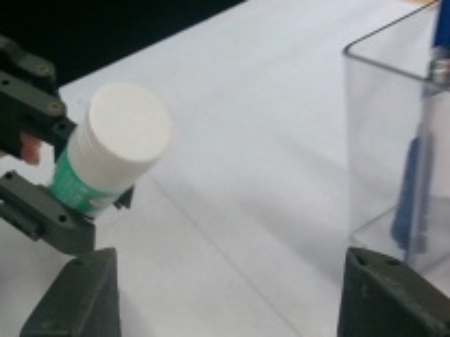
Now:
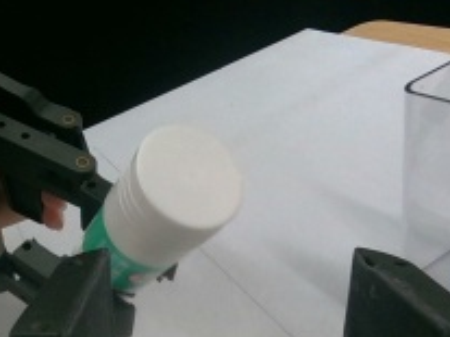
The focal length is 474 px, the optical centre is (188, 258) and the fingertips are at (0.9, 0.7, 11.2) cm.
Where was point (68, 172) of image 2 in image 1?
[42, 116]
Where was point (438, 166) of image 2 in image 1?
[376, 123]
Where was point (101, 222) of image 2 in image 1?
[66, 158]
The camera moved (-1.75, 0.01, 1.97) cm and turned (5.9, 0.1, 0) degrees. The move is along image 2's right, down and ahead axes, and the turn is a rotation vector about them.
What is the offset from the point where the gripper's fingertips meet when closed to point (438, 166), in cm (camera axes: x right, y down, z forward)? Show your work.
Same point in image 1: (376, 123)
Lens distortion: small
With the camera's turn undone = (376, 123) rotated by (-5.9, -0.1, 0) degrees = (371, 175)
Parallax in x = 371 - 438 = -67 px
Pixels from centre = 371 - 188 = 183 px
Depth = (focal length · move right - pixels from centre · move ahead) / parallax = (474 · (-1.75) - 183 · 1.97) / (-67) = (-829.5 - 360.51) / (-67) = -1190.01 / (-67) = 17.8 cm
Right of the camera = (x - centre x) · depth / focal length = (438 - 188) · 17.8 / 474 = 9.4 cm
Down from the camera = (y - centre y) · depth / focal length = (166 - 258) · 17.8 / 474 = -3.5 cm
From the fingertips = (right, down, depth) - fingertips = (9.4, -3.5, 17.8) - (0.9, 0.7, 11.2) = (8.5, -4.2, 6.6) cm
Would closing now pinch that exact spot? no
